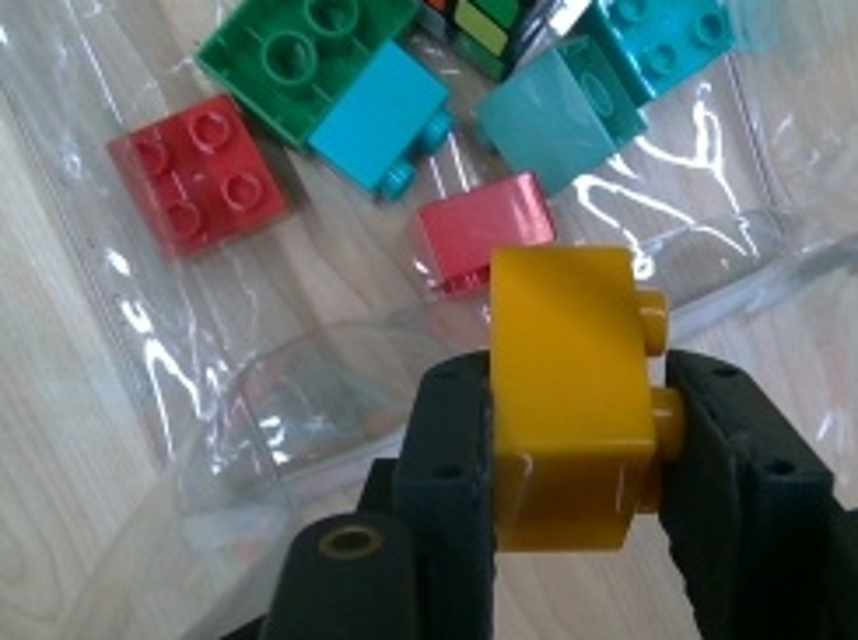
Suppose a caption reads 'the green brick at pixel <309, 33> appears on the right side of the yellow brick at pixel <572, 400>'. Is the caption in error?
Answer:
Yes.
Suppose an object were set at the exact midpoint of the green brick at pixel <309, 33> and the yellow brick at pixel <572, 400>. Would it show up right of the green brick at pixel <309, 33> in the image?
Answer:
Yes.
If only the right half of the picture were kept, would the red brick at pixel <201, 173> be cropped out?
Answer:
Yes.
